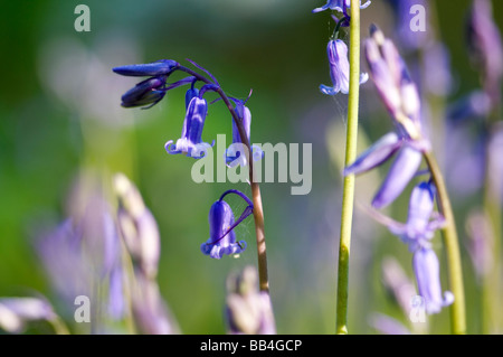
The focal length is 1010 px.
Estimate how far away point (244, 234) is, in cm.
33.3
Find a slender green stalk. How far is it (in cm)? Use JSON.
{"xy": [349, 178], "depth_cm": 28.7}
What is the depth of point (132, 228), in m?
0.315
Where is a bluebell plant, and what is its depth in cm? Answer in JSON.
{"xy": [405, 174], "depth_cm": 29.0}
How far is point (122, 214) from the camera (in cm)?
31.7
